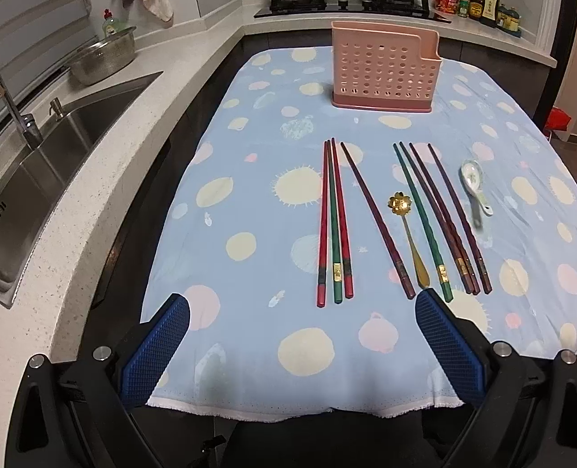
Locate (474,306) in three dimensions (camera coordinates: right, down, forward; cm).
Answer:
(18.2, 7.6, 22.2)

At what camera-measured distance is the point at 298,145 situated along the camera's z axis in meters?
0.376

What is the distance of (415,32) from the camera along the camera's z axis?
336 millimetres

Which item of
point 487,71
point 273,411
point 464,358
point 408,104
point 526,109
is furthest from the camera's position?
point 526,109

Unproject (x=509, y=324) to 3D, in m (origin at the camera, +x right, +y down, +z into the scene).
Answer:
(0.219, 0.097, 0.201)

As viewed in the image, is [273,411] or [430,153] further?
[430,153]

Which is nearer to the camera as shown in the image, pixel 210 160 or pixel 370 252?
pixel 370 252

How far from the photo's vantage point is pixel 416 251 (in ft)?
0.877

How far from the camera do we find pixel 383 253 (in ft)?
0.891

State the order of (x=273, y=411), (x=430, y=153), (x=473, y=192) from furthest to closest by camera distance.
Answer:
(x=430, y=153)
(x=473, y=192)
(x=273, y=411)

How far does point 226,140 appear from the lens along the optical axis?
397 millimetres

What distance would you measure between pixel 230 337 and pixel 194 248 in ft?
0.364

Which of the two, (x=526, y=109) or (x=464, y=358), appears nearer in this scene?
(x=464, y=358)

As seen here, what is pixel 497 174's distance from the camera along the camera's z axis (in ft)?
1.032

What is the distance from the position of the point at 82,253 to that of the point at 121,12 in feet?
3.182

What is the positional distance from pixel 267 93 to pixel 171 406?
510 millimetres

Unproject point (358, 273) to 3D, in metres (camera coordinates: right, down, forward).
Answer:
(0.068, 0.039, 0.263)

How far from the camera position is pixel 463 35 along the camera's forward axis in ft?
2.064

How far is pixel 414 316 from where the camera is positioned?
0.229 meters

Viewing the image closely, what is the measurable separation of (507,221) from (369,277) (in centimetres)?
20.7

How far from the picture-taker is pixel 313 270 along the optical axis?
0.883ft

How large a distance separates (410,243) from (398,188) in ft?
0.264

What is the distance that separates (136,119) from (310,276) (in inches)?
14.71
